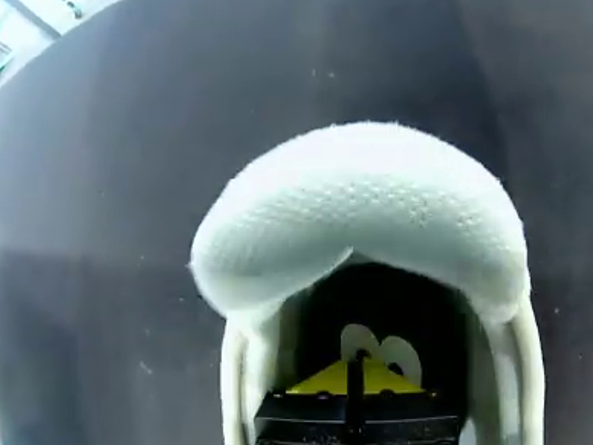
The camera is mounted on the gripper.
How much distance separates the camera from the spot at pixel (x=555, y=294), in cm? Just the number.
11.8

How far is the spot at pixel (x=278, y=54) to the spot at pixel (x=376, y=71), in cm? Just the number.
6.5

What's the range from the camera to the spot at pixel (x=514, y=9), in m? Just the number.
0.149

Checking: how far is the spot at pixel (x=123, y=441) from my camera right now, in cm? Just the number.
17.7

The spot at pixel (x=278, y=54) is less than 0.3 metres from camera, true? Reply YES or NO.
YES.

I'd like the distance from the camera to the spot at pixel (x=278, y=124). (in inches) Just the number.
7.0

